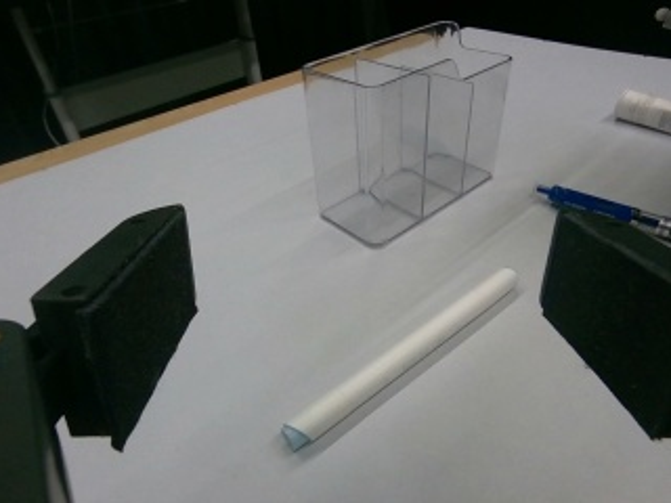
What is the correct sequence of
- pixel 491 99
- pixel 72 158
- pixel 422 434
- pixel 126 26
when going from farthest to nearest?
pixel 126 26 → pixel 72 158 → pixel 491 99 → pixel 422 434

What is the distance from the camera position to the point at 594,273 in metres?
0.088

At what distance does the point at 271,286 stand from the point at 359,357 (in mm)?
75

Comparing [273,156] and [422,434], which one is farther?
[273,156]

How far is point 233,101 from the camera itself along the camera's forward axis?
1.894ft

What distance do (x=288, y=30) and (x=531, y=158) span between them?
242.0cm

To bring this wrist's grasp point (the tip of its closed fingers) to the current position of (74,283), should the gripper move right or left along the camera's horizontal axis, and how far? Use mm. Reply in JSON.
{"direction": "left", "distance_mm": 50}

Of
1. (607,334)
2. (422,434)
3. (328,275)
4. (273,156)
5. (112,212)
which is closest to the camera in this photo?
(607,334)

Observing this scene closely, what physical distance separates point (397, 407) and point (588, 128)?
0.322 meters

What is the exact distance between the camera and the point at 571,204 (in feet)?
0.995

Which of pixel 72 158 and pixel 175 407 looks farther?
pixel 72 158

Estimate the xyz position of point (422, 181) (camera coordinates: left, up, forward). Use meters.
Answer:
(-0.054, 0.044, 0.283)

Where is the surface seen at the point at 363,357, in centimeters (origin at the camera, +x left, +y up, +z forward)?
(-1.4, -5.2, 22.3)

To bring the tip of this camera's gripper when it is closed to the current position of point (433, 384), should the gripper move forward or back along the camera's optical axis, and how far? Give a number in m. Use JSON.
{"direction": "forward", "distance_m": 0.096}

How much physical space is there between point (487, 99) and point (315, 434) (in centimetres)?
22.7

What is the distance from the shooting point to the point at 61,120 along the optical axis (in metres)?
1.544

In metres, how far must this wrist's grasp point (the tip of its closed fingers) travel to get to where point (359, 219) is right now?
0.175

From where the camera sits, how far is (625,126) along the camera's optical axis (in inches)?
15.36

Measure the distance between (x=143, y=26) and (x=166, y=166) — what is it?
5.971 feet

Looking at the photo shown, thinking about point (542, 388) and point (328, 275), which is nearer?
point (542, 388)

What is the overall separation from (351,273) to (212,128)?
268mm

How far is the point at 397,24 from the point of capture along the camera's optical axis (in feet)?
4.913

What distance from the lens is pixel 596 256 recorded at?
0.286ft

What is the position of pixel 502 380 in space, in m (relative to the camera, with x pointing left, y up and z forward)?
(-0.076, -0.059, 0.207)

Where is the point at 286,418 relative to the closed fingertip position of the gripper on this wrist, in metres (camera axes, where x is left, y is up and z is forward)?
(0.032, -0.072, 0.089)

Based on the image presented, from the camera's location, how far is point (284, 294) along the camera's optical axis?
0.862 ft

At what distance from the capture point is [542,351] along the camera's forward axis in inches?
8.54
